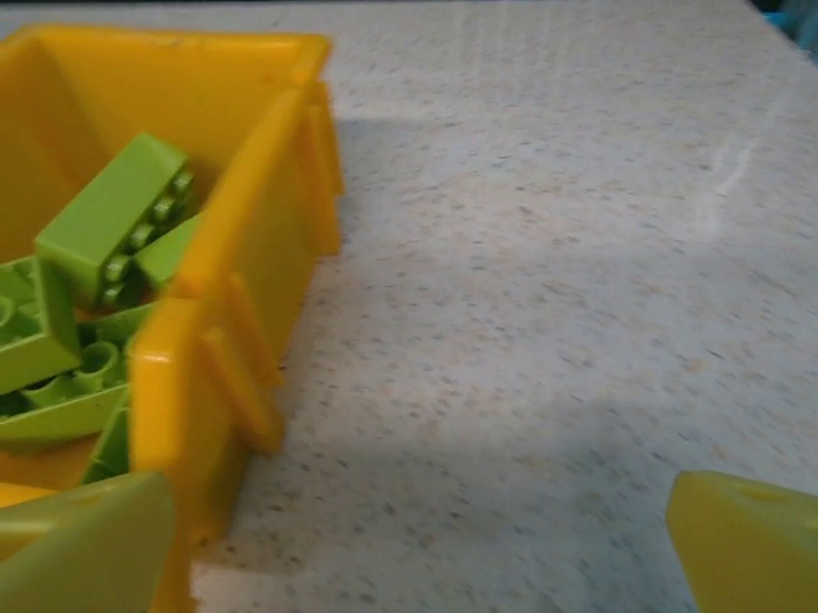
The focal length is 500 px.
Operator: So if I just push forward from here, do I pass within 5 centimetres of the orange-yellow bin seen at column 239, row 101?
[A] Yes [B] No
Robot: [B] No
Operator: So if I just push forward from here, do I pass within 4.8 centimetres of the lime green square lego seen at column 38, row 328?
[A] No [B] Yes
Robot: [A] No
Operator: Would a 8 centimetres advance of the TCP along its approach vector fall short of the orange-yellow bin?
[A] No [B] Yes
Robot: [B] Yes
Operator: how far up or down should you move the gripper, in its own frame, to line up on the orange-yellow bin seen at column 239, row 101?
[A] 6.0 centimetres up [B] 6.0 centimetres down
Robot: [A] 6.0 centimetres up
